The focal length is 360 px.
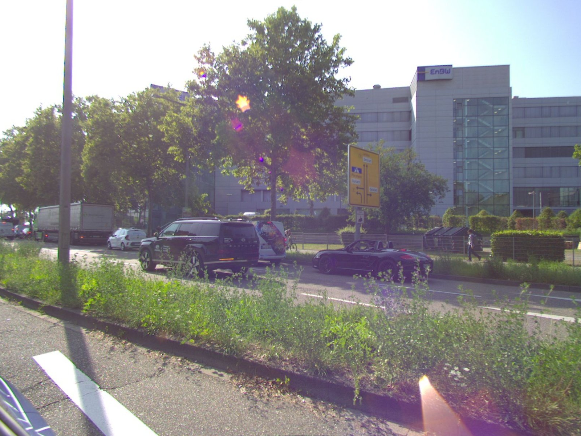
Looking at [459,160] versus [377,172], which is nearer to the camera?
[377,172]

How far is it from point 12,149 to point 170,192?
119 ft

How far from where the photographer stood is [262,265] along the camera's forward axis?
10319 mm

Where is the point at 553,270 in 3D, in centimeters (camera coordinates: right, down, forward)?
(861, 166, 1162)

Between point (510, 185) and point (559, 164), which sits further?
point (559, 164)

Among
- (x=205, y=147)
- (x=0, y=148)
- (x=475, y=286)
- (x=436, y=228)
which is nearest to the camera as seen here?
(x=475, y=286)

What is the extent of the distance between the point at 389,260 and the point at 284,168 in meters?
11.6

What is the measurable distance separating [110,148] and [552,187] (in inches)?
2852

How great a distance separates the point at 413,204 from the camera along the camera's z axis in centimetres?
2835

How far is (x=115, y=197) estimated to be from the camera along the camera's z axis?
4046 centimetres

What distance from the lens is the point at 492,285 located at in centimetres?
1027

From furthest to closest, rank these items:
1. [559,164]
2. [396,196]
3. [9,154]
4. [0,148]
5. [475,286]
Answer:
[559,164]
[0,148]
[9,154]
[396,196]
[475,286]

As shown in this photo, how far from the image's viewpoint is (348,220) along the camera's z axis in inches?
1575

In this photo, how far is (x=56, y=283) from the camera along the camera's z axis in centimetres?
715

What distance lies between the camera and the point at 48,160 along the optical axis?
38648 mm

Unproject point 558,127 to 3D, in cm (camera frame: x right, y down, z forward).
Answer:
(4982, -1632, 6585)

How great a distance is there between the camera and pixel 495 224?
123ft

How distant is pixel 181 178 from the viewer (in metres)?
31.8

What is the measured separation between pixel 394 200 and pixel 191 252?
940 inches

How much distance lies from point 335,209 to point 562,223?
34984 millimetres

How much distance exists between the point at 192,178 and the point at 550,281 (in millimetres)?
27117

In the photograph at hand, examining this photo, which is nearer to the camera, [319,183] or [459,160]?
[319,183]

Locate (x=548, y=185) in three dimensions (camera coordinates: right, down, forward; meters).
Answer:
(47.64, -5.90, 65.36)
